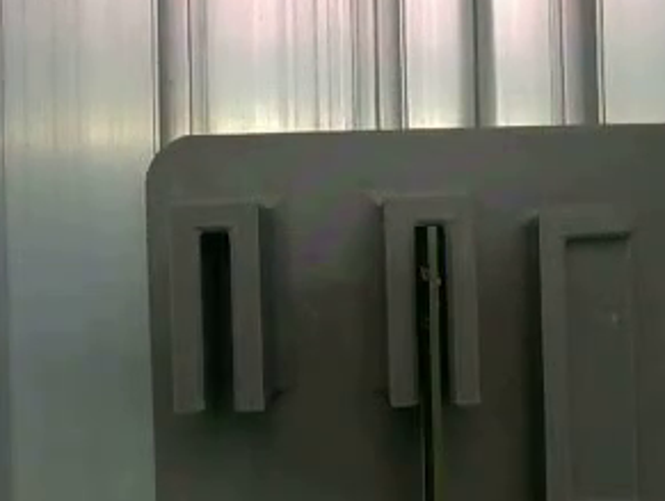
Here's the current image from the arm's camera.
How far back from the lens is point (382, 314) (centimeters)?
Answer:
approx. 17.3 centimetres
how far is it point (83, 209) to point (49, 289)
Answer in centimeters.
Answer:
approx. 1.7 centimetres
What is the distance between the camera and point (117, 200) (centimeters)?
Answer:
approx. 18.2 centimetres
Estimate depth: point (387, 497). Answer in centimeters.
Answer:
approx. 17.3 centimetres
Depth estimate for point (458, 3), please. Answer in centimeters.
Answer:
approx. 18.2 centimetres
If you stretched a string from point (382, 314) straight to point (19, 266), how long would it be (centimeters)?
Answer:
approx. 7.3 centimetres
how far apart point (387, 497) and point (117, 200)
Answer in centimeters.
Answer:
approx. 7.9 centimetres
